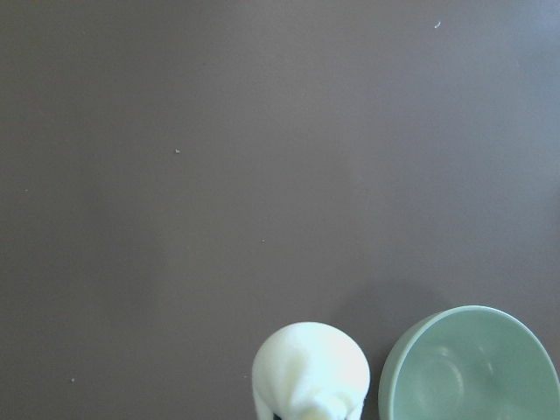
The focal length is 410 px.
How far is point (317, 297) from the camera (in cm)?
31.4
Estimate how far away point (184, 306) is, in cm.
29.2
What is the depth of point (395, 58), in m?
0.373
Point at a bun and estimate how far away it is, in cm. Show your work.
Position in the image: (311, 367)
Edge pixels: (252, 371), (369, 371)
Size in the image = 369 − 252 = 117 px
Physical size ≈ 3.7 cm
Depth = focal length × physical size / size in the image = 410 × 3.7 / 117 = 13.0 cm
